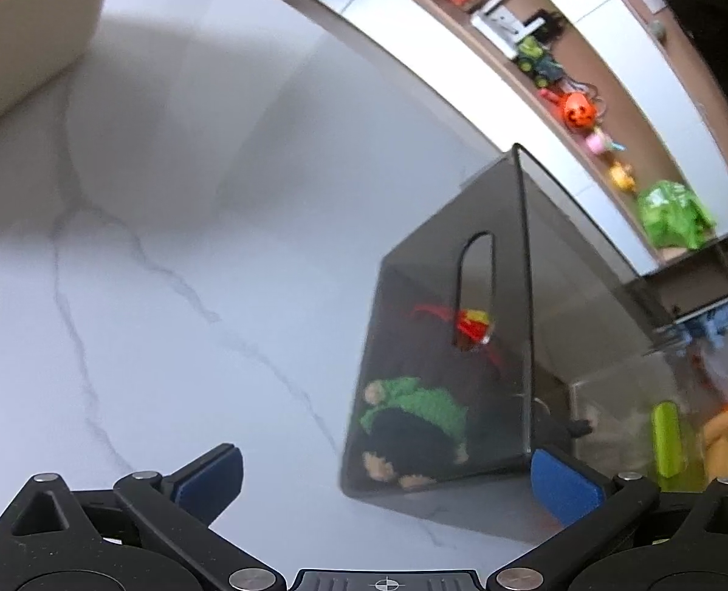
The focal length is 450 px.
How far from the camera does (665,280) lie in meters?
2.108

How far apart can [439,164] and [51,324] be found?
1.199 feet

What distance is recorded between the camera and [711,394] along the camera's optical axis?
2458mm

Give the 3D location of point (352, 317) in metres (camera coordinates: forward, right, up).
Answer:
(0.279, -0.007, -0.013)

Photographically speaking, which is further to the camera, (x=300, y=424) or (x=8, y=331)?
(x=300, y=424)

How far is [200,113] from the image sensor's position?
274 millimetres

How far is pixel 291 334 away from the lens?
24.8 cm

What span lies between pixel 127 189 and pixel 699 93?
198.9 cm

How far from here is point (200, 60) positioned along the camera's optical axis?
29.4 centimetres

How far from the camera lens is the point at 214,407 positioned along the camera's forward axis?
0.204 metres

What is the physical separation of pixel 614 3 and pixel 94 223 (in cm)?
163.4

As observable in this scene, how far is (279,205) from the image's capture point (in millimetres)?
282

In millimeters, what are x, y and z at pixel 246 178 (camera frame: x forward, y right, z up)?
(275, -75, 75)

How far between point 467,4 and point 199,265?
1697mm

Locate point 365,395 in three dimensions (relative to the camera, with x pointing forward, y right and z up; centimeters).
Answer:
(25.2, 0.1, -5.6)

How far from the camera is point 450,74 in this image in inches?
58.46

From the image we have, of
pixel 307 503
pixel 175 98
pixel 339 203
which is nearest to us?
pixel 307 503

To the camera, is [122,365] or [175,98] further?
[175,98]

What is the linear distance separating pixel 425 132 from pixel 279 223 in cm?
24.0

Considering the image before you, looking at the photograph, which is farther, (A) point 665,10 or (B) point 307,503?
(A) point 665,10

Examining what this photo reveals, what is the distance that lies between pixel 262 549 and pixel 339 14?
1.662 meters

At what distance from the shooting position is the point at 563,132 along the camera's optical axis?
1532 millimetres

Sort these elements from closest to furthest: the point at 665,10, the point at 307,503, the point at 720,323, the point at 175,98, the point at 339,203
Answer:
the point at 307,503 → the point at 175,98 → the point at 339,203 → the point at 665,10 → the point at 720,323
